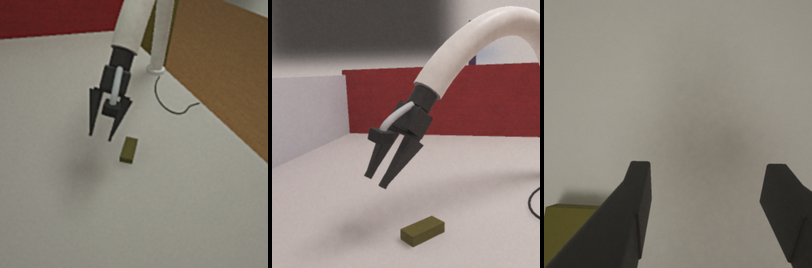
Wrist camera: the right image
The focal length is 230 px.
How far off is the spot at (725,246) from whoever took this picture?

19.1 cm

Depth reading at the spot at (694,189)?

19.6 cm

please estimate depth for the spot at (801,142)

22.3 cm

